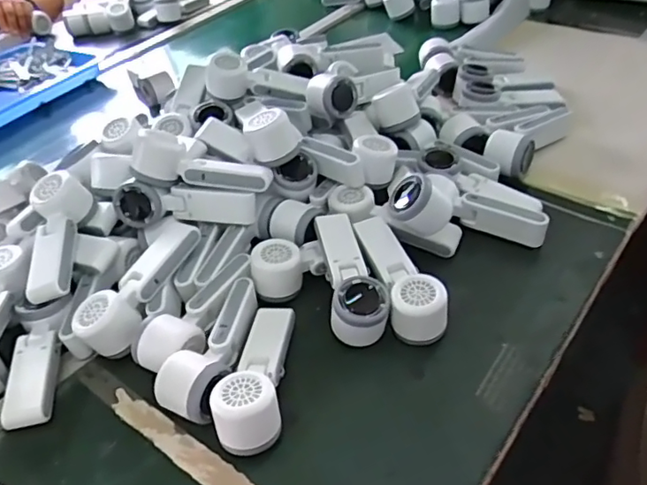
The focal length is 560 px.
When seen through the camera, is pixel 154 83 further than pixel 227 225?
Yes

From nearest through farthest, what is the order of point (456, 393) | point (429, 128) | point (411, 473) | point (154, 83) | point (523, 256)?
point (411, 473) < point (456, 393) < point (523, 256) < point (429, 128) < point (154, 83)

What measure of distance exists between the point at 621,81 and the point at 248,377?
2.545ft

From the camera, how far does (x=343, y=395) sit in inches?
21.86

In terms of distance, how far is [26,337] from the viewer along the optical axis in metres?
0.604

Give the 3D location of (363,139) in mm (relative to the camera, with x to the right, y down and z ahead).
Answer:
(53, -134, 729)

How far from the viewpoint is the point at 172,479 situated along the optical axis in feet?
1.650

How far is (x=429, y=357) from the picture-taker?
575mm

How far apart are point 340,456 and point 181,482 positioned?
0.144m

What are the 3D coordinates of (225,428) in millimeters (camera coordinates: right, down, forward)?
(-85, 163, 490)

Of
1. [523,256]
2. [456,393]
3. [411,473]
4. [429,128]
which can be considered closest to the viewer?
[411,473]

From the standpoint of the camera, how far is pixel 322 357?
589mm

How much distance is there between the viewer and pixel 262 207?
706 millimetres

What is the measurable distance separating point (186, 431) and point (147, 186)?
29.4cm

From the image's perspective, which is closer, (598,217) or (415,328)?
(415,328)

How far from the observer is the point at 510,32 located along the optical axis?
1114mm

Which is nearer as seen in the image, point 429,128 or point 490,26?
point 429,128

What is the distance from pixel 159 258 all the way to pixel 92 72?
75.0cm

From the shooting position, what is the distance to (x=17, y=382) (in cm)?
56.0

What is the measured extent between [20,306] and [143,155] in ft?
0.712

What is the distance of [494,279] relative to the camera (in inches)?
25.26

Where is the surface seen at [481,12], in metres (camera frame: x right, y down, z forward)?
(0.321, -0.466, 1.142)

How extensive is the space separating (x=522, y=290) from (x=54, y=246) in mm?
529
